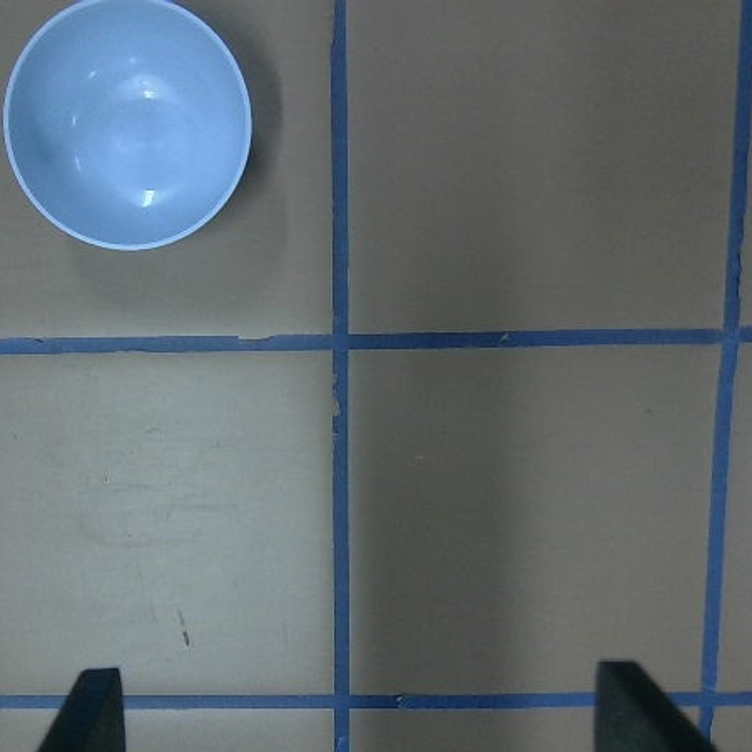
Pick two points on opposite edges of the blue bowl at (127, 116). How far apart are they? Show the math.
True span ≈ 13.5 cm
Edges: (4, 125), (251, 125)
Span in the image = 251 − 4 = 247 px
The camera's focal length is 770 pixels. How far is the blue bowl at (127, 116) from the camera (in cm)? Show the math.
Distance from the camera = focal length × true span ÷ span in the image = 770 × 13.5 ÷ 247 = 42.1 cm
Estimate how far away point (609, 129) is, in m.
0.467
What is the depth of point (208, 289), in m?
0.486
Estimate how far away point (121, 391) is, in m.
0.496
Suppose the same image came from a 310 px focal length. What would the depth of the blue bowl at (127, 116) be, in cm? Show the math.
Distance from the camera = focal length × true span ÷ span in the image = 310 × 13.5 ÷ 247 = 16.9 cm
